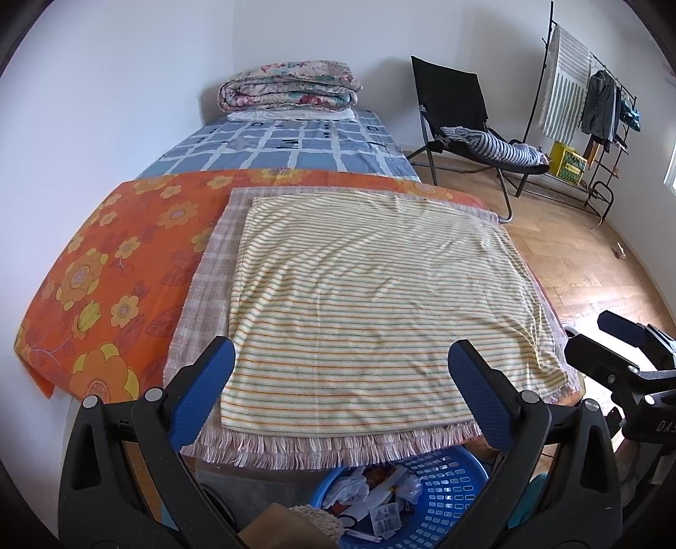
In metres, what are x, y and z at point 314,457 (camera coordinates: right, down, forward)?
(-0.026, 0.200, 0.219)

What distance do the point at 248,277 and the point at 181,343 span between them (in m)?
0.139

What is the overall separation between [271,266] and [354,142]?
751 millimetres

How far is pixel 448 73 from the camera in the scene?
1.296 metres

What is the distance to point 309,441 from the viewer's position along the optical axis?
229 mm

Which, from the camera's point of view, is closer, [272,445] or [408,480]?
[272,445]

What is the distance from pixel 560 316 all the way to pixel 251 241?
1155mm

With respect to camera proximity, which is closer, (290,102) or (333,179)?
(333,179)

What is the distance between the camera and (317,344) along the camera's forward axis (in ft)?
1.015

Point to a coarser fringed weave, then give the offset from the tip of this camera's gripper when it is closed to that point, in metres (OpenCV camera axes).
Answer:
(203,295), offset (-0.198, 0.007, 0.211)

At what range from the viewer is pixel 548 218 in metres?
1.401

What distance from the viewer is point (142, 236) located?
0.437 m

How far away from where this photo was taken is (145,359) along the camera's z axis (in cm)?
26.7

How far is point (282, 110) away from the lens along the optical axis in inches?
45.61

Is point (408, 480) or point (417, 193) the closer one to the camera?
point (408, 480)

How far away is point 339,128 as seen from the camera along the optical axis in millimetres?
1107

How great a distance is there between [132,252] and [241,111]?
1064 millimetres

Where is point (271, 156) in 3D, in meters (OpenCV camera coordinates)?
(-0.225, -0.372, 0.800)
